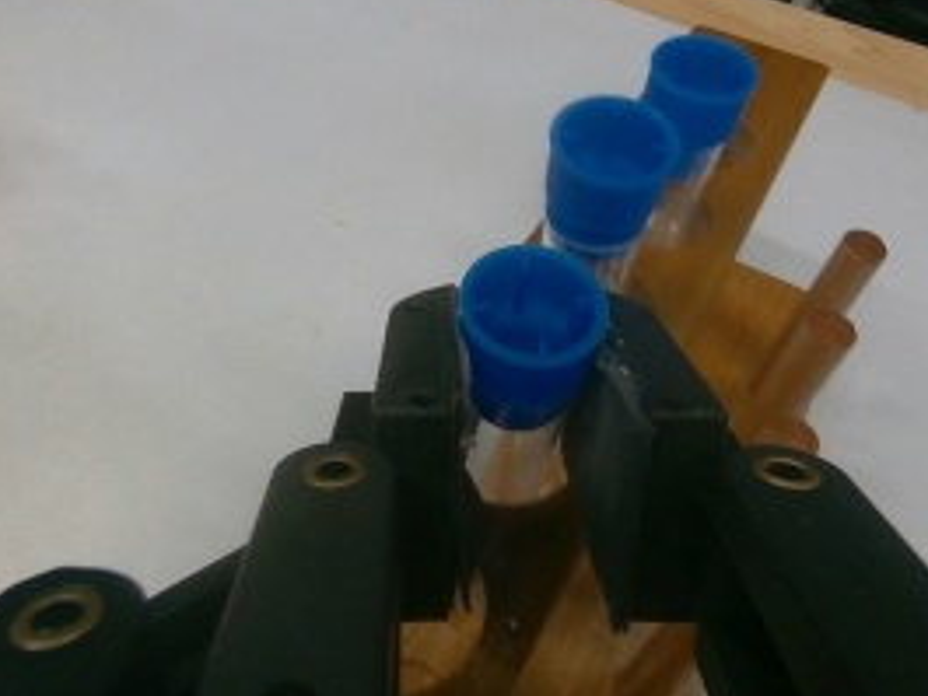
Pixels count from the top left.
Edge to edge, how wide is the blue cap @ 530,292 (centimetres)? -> 1.4
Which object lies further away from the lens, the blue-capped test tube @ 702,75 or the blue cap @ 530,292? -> blue-capped test tube
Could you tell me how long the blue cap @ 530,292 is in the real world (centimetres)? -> 2.1
